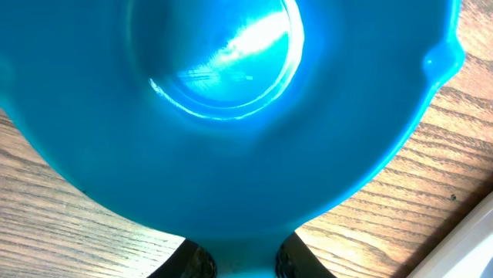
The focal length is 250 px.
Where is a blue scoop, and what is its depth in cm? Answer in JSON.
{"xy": [219, 111], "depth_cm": 9.6}
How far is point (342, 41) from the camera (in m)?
0.082
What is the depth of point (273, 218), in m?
0.069
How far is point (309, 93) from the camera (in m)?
0.092
